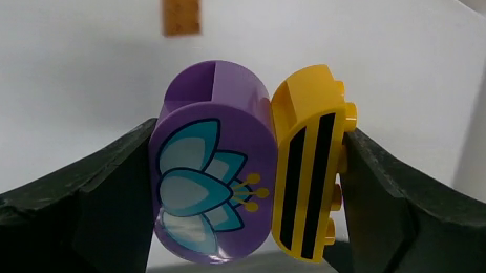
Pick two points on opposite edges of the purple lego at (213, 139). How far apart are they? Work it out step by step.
Actual span ≈ 6.9 cm
Edges: (213, 61), (213, 263)
Span in the image = 263 − 61 = 202 px
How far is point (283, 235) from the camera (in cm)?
13.9
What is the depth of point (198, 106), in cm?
11.6
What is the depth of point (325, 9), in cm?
44.3
